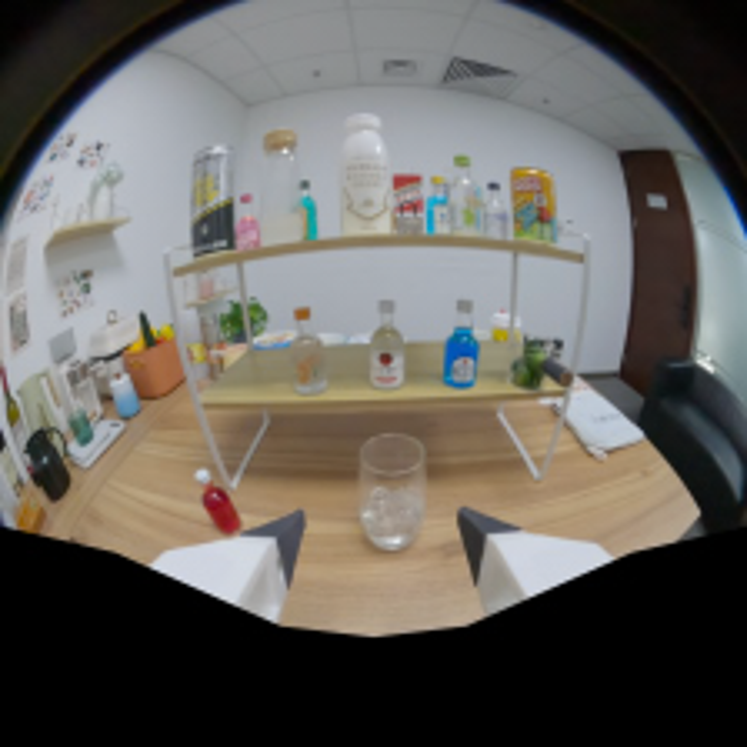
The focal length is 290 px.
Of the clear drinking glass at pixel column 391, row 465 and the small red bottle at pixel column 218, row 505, the small red bottle is less tall.
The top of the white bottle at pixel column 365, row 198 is 45.6 cm above the work surface.
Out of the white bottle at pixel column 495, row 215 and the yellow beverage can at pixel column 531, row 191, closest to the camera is the yellow beverage can.
